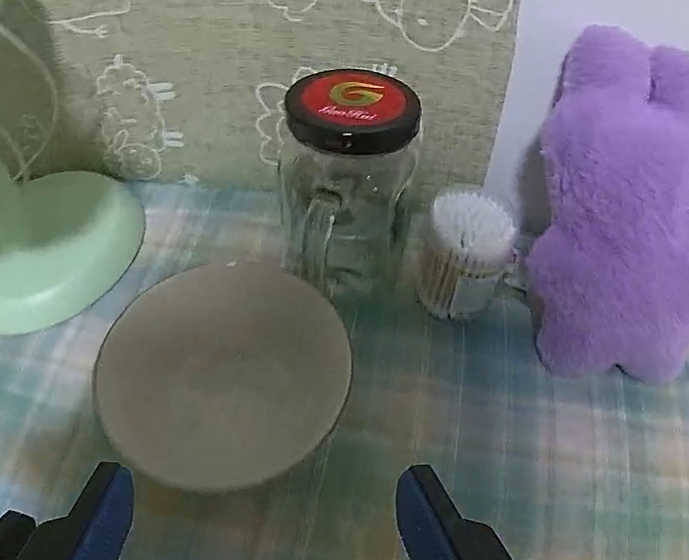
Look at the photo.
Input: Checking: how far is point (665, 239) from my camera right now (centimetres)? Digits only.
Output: 25.3
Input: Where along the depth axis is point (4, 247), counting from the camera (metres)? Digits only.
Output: 0.337
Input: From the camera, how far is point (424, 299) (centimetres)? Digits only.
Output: 34.2
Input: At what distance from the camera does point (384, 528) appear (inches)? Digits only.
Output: 9.8
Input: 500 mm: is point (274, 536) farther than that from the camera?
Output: Nope
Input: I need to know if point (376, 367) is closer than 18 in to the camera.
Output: Yep
